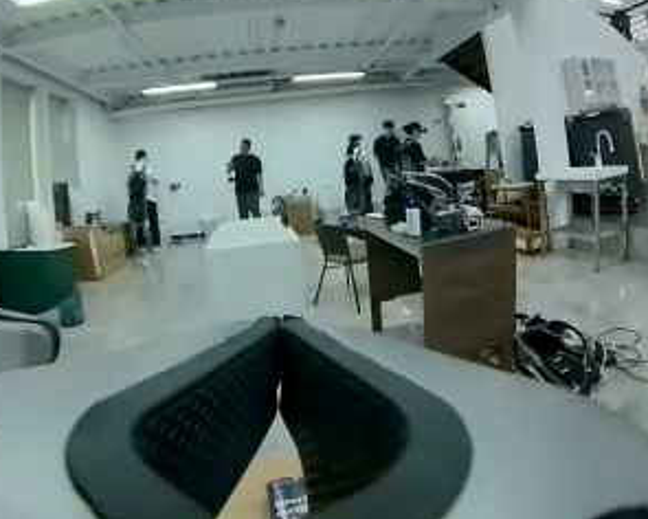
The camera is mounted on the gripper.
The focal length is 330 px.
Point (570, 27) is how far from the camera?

10.0 feet

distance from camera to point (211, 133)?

14.1 feet

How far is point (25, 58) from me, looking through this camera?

7.5 feet

